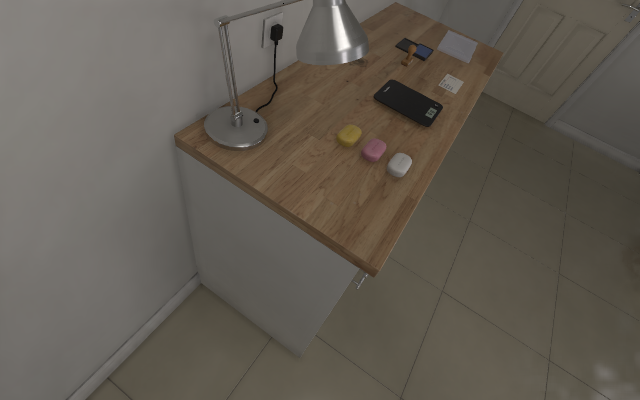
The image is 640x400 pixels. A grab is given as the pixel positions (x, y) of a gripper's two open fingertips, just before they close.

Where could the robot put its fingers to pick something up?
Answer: [[362, 146], [383, 159]]

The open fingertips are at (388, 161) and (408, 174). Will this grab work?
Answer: Yes

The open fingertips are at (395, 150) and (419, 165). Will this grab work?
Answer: No

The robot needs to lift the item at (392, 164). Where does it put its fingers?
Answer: [[386, 160], [410, 173]]

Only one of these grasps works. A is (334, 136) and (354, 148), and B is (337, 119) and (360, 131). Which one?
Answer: A

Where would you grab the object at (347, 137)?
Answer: [[337, 132], [358, 144]]

